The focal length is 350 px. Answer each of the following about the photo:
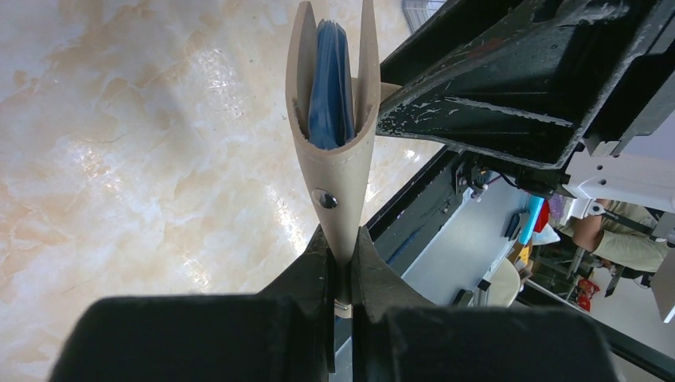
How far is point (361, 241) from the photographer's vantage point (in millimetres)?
120

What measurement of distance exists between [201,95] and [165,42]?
0.116ft

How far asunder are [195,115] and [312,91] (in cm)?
15.2

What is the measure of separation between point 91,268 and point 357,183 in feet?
0.66

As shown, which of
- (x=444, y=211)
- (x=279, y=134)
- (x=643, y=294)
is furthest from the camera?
(x=643, y=294)

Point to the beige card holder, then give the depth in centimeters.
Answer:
(333, 159), 7.2 centimeters

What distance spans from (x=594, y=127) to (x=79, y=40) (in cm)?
23.2

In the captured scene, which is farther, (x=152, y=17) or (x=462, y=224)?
(x=462, y=224)

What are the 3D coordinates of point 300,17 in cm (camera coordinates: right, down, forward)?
(-1.4, -5.5, 10.9)

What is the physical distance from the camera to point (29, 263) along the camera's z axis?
180mm

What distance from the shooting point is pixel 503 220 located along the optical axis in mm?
856

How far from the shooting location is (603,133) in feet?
0.44

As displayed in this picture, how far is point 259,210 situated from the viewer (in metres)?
0.28

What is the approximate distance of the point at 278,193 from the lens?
0.29 metres

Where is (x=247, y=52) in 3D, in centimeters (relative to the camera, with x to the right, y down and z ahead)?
(-6.3, -9.0, 22.4)

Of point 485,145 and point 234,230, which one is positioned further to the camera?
point 234,230

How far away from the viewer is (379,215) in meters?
0.43

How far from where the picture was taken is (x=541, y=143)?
0.468ft
